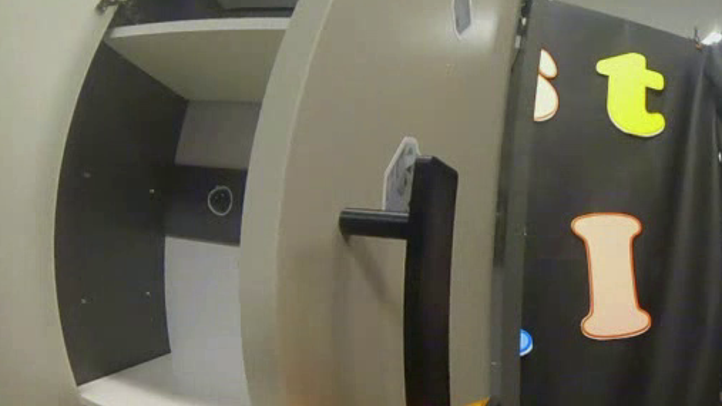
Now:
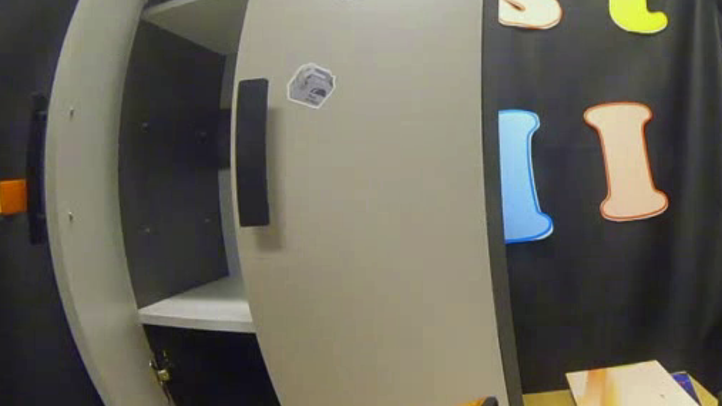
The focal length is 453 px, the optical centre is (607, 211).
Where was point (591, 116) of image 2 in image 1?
[579, 225]
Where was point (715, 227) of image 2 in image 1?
[695, 347]
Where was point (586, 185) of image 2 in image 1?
[568, 300]
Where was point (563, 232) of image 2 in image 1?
[541, 349]
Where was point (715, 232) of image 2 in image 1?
[694, 353]
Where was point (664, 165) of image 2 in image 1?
[649, 282]
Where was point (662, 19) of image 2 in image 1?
[660, 121]
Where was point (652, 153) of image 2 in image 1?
[639, 268]
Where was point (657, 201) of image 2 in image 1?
[639, 320]
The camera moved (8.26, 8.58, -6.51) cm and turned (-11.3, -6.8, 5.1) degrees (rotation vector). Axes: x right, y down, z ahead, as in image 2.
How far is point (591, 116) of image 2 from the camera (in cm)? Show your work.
In image 1: (579, 225)
Lens distortion: too large to triangulate
Depth ≈ 99.7 cm
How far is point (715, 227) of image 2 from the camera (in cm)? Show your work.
In image 1: (695, 347)
Lens distortion: too large to triangulate
Depth ≈ 109.6 cm
